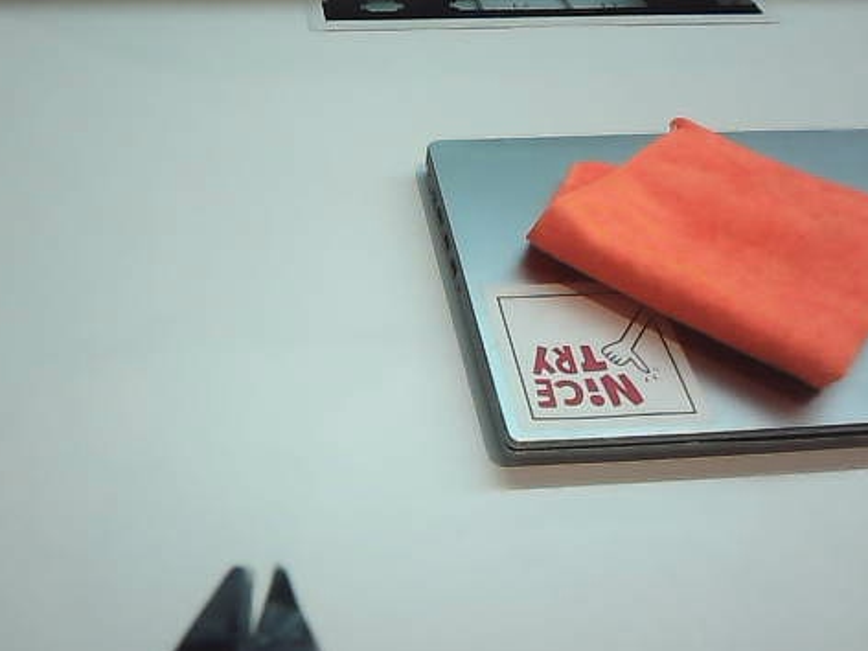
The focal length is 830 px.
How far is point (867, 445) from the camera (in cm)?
39.4
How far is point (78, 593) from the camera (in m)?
0.332
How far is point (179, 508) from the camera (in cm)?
36.0
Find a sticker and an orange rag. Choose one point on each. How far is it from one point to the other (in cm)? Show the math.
Sticker: at (594, 355), depth ≈ 40.3 cm
Orange rag: at (778, 260), depth ≈ 42.8 cm
Gap in the image plane ≈ 11.1 cm
Depth gap = 42.8 - 40.3 = 2.5 cm
Total distance = √(gap in the image plane² + depth gap²) = √(11.1² + 2.5²) = 11.4 cm
